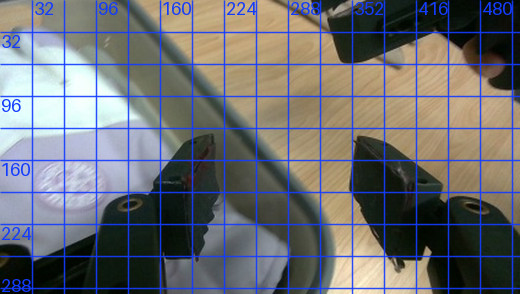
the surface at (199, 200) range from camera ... 8.0 centimetres
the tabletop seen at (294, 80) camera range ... 32.4 centimetres
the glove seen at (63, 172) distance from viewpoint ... 13.0 centimetres
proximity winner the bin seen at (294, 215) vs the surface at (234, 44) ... The bin seen at (294, 215)
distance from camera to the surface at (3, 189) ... 11.9 centimetres
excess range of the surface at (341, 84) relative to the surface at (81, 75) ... 18.2 centimetres
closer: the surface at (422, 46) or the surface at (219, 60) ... The surface at (219, 60)
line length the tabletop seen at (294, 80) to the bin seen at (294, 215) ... 21.3 centimetres
